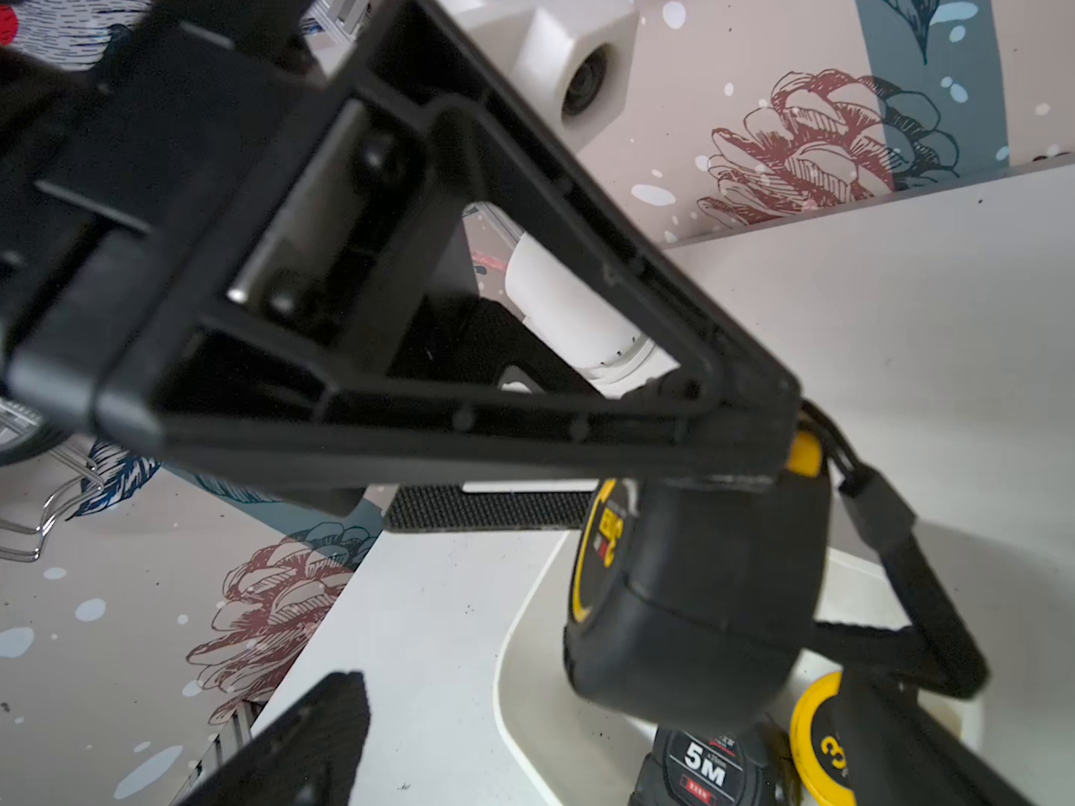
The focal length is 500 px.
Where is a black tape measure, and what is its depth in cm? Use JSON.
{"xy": [722, 784], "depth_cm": 23.1}
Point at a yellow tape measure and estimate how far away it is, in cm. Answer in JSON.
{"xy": [821, 763], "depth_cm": 22.5}
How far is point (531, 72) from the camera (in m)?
0.12
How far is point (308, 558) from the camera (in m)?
0.69
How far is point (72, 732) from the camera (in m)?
0.56
